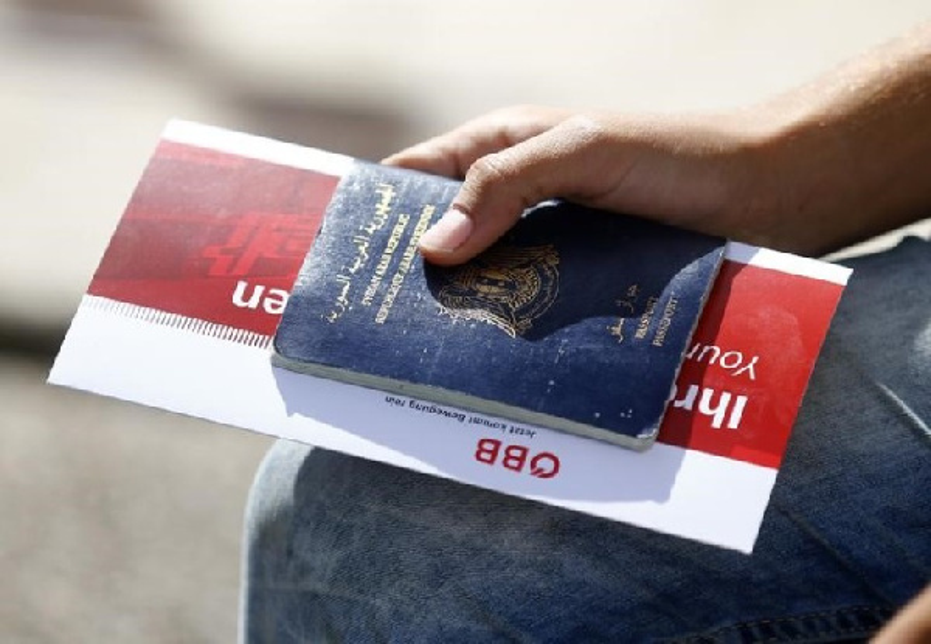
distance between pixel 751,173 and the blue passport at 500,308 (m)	0.117
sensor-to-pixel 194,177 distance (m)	0.799
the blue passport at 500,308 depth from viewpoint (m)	0.752
